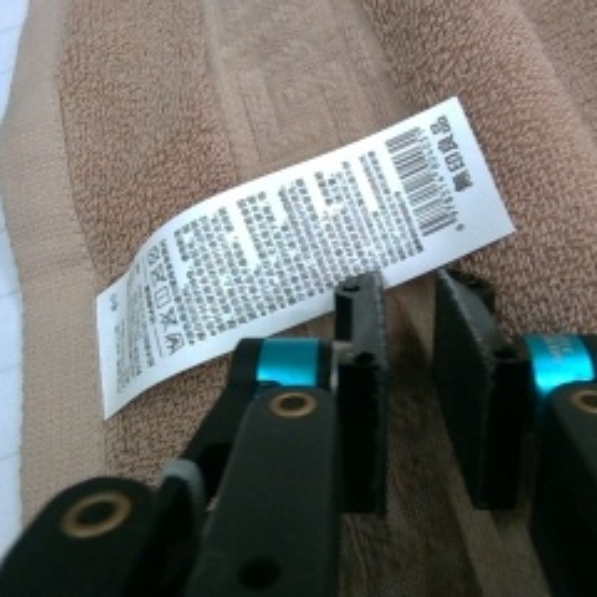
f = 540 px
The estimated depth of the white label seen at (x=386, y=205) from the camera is 111 mm.
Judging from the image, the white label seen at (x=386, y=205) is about 88 mm long.
